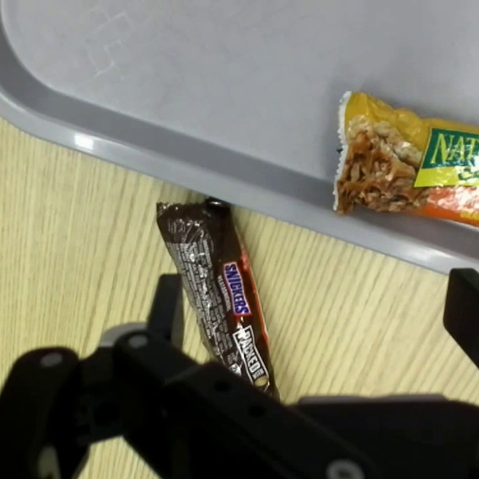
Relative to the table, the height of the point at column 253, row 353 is 21mm.
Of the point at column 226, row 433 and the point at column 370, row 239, the point at column 226, row 433 is higher.
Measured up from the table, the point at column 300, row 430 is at 169mm.
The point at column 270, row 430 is 169mm above the table.
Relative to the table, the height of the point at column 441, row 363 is 0mm.
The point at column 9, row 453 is 176mm above the table.
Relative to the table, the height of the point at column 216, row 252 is 24mm.
